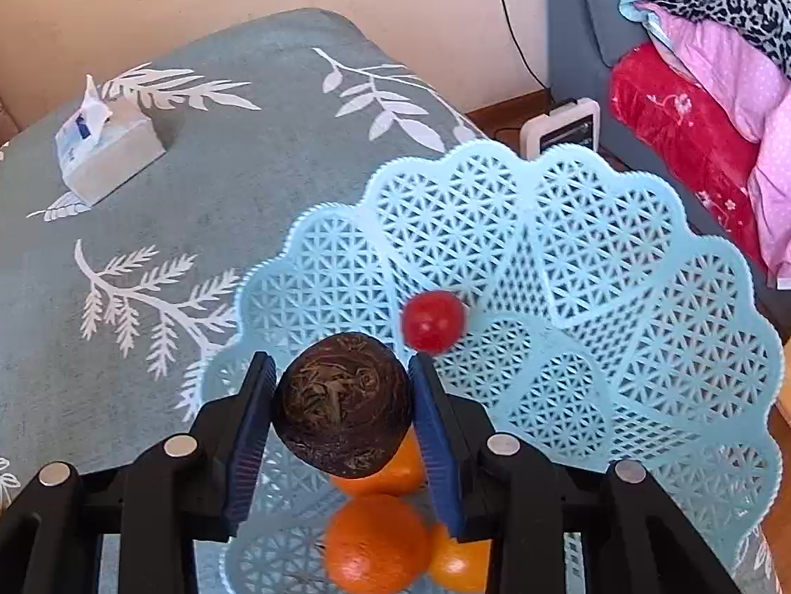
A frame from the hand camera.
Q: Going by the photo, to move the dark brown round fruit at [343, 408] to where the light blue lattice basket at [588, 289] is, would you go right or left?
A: right
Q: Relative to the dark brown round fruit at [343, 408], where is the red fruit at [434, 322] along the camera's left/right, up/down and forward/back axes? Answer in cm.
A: right 3.9, up 1.0 and forward 7.6
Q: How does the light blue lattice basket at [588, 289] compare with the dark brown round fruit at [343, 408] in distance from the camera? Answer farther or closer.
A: farther
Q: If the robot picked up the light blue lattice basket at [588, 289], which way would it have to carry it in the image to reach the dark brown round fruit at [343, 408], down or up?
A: down
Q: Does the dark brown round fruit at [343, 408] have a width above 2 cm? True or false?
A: true
